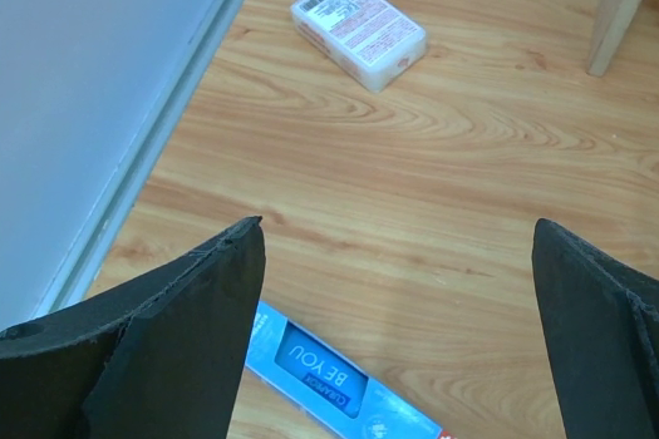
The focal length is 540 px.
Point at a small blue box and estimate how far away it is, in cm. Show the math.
Location: (294, 361)
Opposite edges: (323, 423), (361, 370)
Size in the image = sqrt((361 - 323)**2 + (423 - 370)**2) = 65 px
Actual size ~ 3.9 cm
Depth = focal length * actual size / size in the image = 540 * 3.9 / 65 = 32.4 cm
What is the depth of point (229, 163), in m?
0.44
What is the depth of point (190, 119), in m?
0.46
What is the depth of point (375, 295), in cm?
38.4
